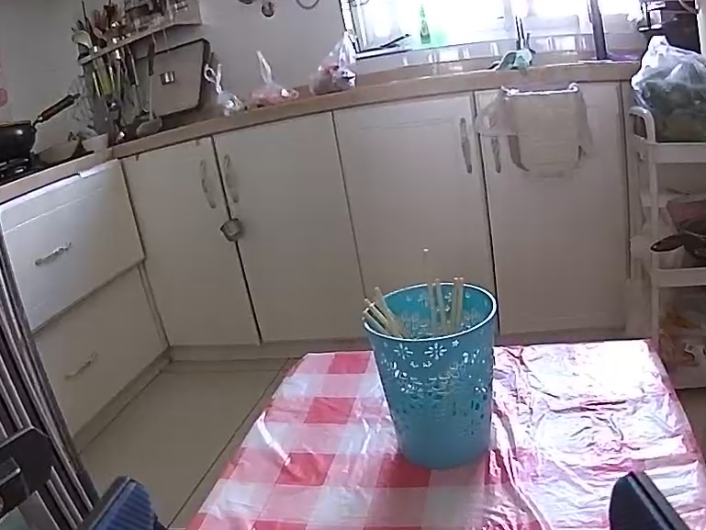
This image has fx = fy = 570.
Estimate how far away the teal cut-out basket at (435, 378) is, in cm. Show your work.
Real span ~ 10.7 cm
Opposite edges: (380, 377), (491, 377)
Span in pixels = 491 - 380 = 111 px
Depth = focal length * real span / span in pixels = 570 * 10.7 / 111 = 54.9 cm
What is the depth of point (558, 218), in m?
1.391
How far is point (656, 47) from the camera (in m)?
1.002
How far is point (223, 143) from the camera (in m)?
1.513
